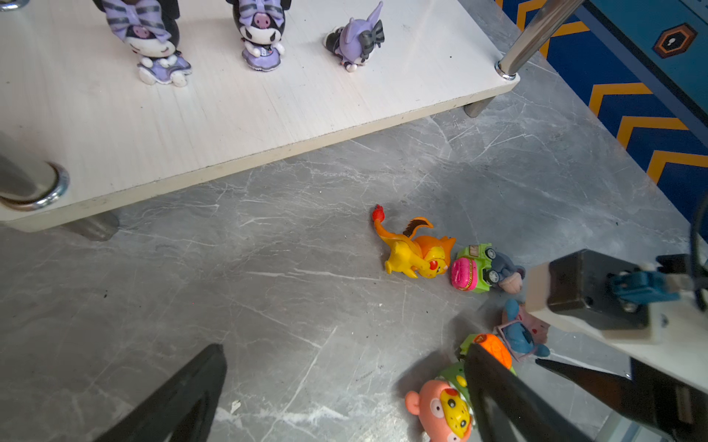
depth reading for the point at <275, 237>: 23.4 cm
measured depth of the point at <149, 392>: 17.2 cm
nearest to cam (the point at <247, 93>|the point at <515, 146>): The point at <247, 93>
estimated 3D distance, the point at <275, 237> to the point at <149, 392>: 13.4 cm
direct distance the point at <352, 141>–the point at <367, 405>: 25.0 cm
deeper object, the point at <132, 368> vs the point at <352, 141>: The point at <352, 141>
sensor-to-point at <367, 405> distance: 20.3 cm
